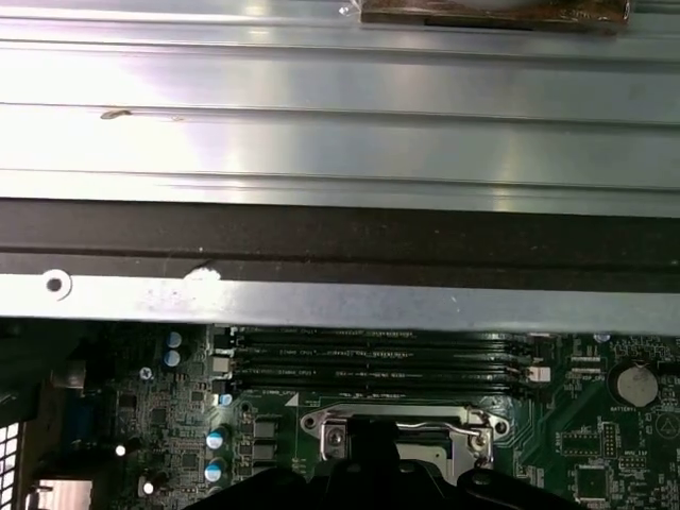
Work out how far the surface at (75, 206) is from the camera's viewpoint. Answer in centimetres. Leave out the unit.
6.4
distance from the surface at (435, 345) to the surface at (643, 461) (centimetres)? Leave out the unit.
11.8
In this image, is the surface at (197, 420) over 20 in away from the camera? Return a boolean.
False
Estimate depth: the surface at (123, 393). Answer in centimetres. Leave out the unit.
20.7
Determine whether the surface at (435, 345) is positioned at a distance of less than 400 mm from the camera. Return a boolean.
True
